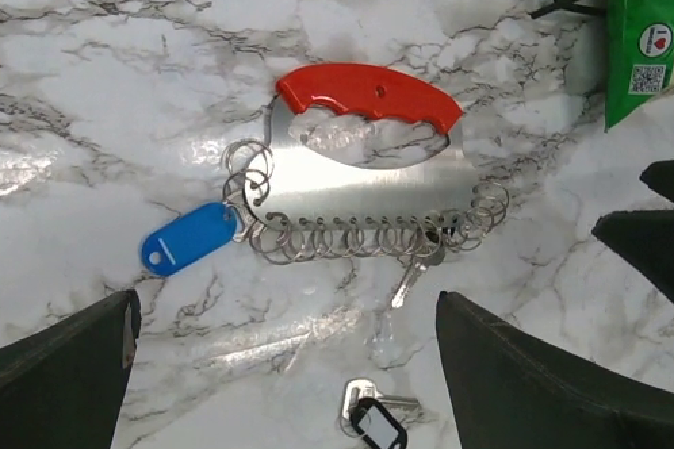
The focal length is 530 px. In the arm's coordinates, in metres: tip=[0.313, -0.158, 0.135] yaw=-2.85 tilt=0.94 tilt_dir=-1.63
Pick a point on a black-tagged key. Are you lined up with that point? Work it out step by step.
Black-tagged key: at (372, 421)
Going straight down, the gripper lands at: (189, 274)
Offset right in the picture ≈ 0.105 m
Offset up in the picture ≈ -0.089 m
Picture right, in the arm's axes = (cos(yaw), sin(yaw)) = (cos(-2.85), sin(-2.85)) = (-0.958, -0.287)
Picture up, in the arm's axes = (-sin(yaw), cos(yaw)) = (0.287, -0.958)
Move = offset right · picture right + offset up · picture up = 0.105 · (-0.958, -0.287) + (-0.089) · (0.287, -0.958) = (-0.126, 0.055) m
Goal = tip + move = (0.313, -0.158) + (-0.126, 0.055) = (0.187, -0.103) m
Distance to move = √((-0.126)² + 0.055²) = 0.137 m
Lined up (within 0.02 m)? 0.137 ≥ 0.02, so no
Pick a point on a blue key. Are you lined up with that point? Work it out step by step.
Blue key: at (200, 231)
Going straight down, the gripper lands at: (189, 274)
Offset right in the picture ≈ 0.005 m
Offset up in the picture ≈ 0.020 m
Picture right, in the arm's axes = (cos(yaw), sin(yaw)) = (cos(-2.85), sin(-2.85)) = (-0.958, -0.287)
Picture up, in the arm's axes = (-sin(yaw), cos(yaw)) = (0.287, -0.958)
Move = offset right · picture right + offset up · picture up = 0.005 · (-0.958, -0.287) + 0.020 · (0.287, -0.958) = (0.001, -0.021) m
Goal = tip + move = (0.313, -0.158) + (0.001, -0.021) = (0.314, -0.179) m
Distance to move = √(0.001² + (-0.021)²) = 0.021 m
Lined up (within 0.02 m)? 0.021 ≥ 0.02, so no
